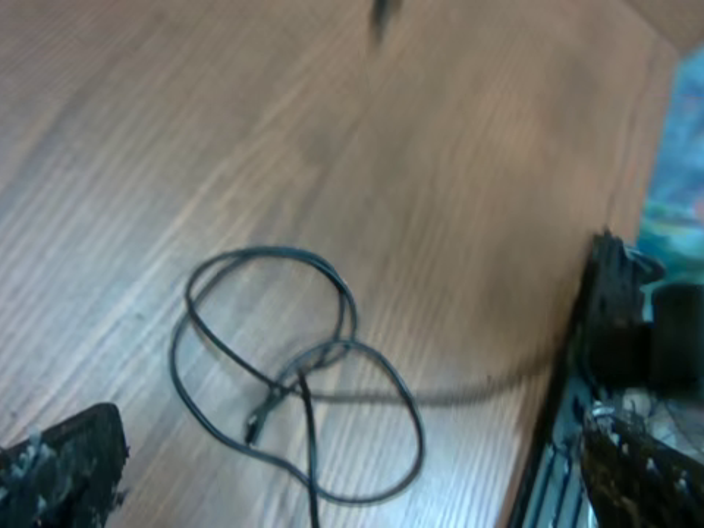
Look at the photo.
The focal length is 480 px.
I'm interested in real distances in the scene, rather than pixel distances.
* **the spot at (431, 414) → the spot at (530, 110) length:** 370 mm
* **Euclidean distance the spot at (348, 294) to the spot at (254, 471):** 155 mm
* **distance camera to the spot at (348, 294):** 408 mm
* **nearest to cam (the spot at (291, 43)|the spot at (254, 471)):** the spot at (254, 471)
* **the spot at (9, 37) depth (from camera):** 363 mm
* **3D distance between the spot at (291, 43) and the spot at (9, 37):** 226 mm
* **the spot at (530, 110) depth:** 554 mm
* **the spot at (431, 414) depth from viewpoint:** 408 mm
